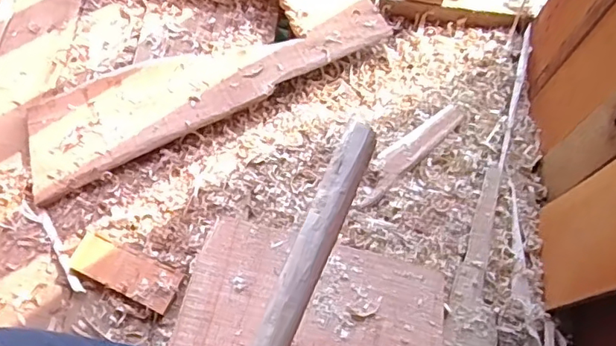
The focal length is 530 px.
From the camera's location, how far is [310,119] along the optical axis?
2.175ft

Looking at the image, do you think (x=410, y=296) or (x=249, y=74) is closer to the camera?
(x=410, y=296)

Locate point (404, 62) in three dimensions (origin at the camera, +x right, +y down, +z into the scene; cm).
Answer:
(12.7, -14.6, 70.3)

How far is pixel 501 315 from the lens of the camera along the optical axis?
55.8 centimetres

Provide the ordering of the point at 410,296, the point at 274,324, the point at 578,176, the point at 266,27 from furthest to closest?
the point at 266,27
the point at 578,176
the point at 410,296
the point at 274,324

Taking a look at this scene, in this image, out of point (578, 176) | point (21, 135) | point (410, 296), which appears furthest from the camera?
point (21, 135)

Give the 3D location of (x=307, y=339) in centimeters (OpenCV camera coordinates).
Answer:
(-0.1, 12.1, 38.3)

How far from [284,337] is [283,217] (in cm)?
40.5

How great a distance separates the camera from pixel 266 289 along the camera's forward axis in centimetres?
39.8

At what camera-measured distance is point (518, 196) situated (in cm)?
62.0

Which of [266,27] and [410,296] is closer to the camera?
[410,296]

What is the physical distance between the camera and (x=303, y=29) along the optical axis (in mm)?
674

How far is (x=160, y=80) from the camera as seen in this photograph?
0.642 meters

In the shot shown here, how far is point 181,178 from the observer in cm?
62.3

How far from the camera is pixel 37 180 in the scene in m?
0.600

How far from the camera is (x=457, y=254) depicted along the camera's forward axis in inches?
23.26

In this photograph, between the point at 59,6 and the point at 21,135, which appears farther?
the point at 59,6

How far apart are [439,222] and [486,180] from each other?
0.076 metres

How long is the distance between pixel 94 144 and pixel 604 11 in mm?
562

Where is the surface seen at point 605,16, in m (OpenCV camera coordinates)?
(0.292, -0.153, 0.527)

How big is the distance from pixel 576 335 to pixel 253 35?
52.5 centimetres

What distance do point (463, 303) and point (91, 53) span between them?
1.807ft

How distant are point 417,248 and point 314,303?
227 mm
